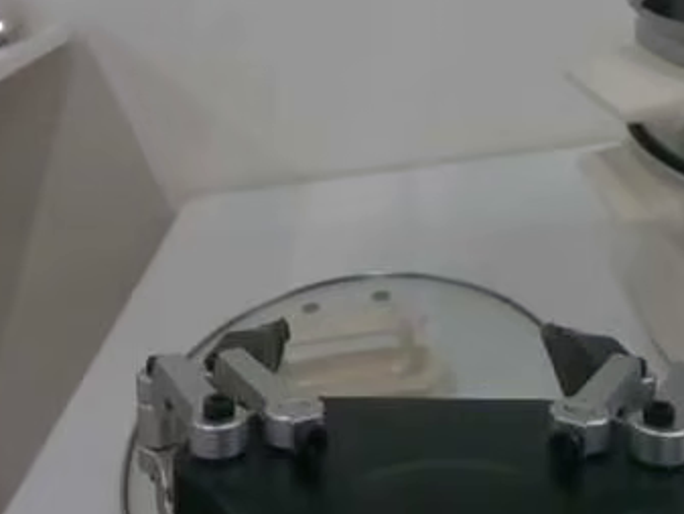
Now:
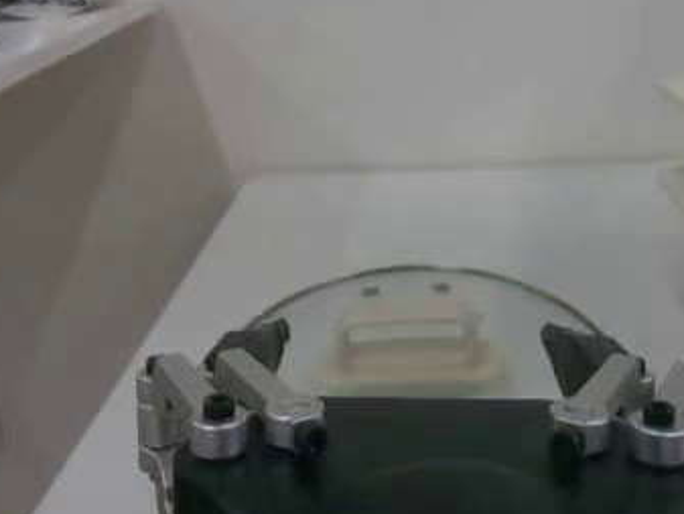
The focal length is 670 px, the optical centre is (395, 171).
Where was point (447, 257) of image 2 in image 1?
[389, 263]
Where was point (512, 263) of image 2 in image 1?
[454, 262]
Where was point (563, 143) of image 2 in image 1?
[499, 135]
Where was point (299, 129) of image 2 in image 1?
[233, 147]
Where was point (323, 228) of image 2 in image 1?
[263, 246]
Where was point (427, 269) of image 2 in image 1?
[365, 277]
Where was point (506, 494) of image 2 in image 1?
on the gripper
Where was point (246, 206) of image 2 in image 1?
[184, 231]
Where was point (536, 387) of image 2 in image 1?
[481, 387]
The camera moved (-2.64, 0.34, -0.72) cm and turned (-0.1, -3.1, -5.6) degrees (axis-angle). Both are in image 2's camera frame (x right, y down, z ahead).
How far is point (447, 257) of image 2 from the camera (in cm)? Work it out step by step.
In image 1: (389, 263)
Lens distortion: small
With the camera's turn undone = (389, 263) rotated by (0.1, 3.1, 5.6) degrees = (416, 263)
Parallax in x = 416 - 447 = -31 px
Pixels from centre = 416 - 395 = 21 px
Depth = (focal length * move right - pixels from centre * move ahead) / parallax = (670 * (-2.64) - 21 * (-0.72)) / (-31) = (-1768.8 - (-15.12)) / (-31) = -1753.68 / (-31) = 56.6 cm
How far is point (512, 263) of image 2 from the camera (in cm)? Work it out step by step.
In image 1: (454, 262)
Lens distortion: small
With the camera's turn undone = (454, 262) rotated by (0.1, 3.1, 5.6) degrees = (481, 268)
Parallax in x = 481 - 512 = -31 px
Pixels from centre = 481 - 395 = 86 px
Depth = (focal length * move right - pixels from centre * move ahead) / parallax = (670 * (-2.64) - 86 * (-0.72)) / (-31) = (-1768.8 - (-61.92)) / (-31) = -1706.88 / (-31) = 55.1 cm
